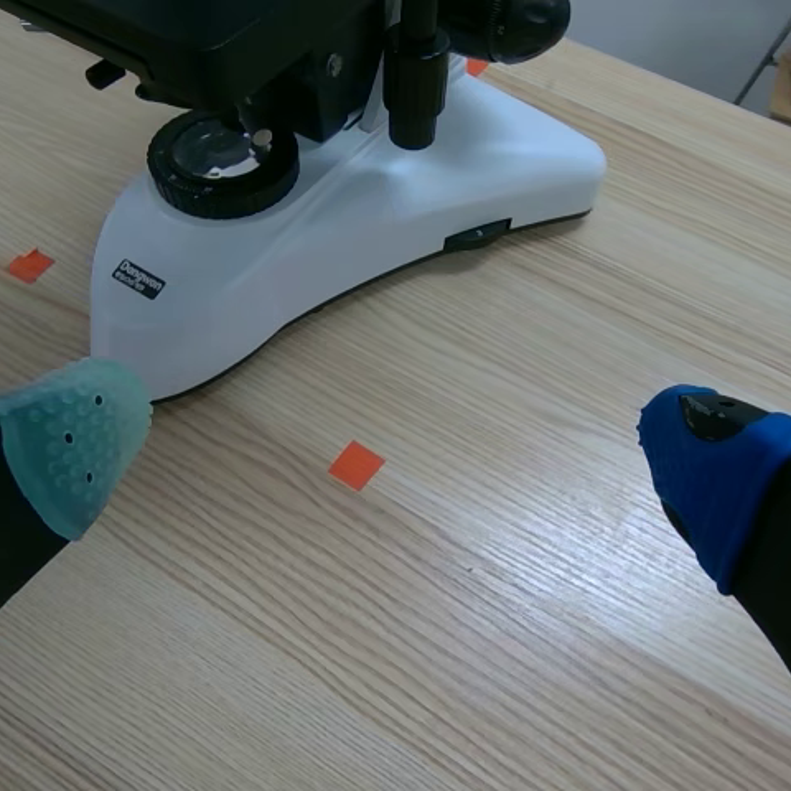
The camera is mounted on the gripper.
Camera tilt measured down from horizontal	59 deg
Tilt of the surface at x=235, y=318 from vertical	5 deg
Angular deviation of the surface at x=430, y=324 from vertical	90 deg
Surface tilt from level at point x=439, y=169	21 deg
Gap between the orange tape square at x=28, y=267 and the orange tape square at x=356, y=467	19.5 cm
